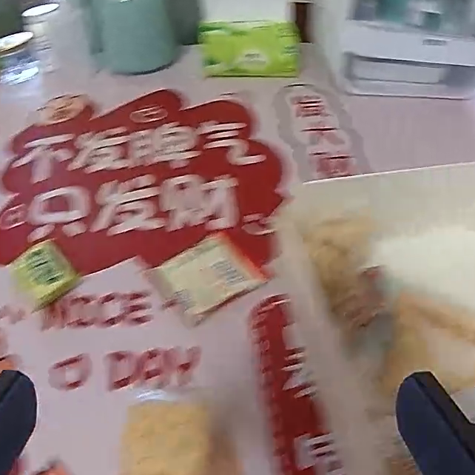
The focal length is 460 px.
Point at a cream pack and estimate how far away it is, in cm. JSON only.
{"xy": [211, 278], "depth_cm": 37.9}
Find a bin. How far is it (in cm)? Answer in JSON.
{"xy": [459, 193], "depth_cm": 38.5}
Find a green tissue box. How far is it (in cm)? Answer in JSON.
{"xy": [251, 45], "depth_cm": 56.4}
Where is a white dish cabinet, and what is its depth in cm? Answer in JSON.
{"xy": [418, 1], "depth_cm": 47.0}
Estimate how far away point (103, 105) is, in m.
0.567
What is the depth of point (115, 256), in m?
0.412
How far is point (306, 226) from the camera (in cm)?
36.0
